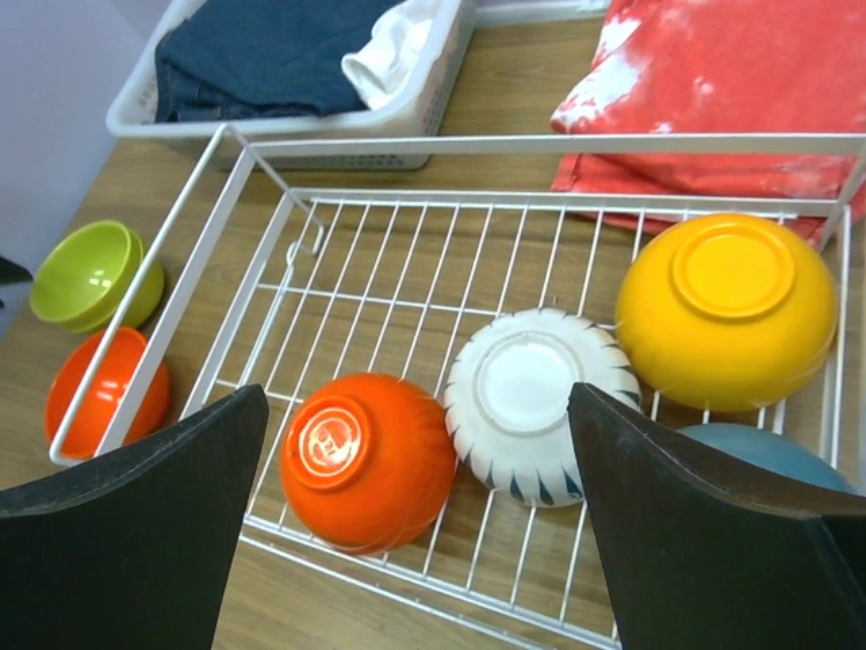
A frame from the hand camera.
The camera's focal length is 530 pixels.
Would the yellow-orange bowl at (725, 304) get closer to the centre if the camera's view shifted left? no
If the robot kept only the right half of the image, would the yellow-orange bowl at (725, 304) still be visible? yes
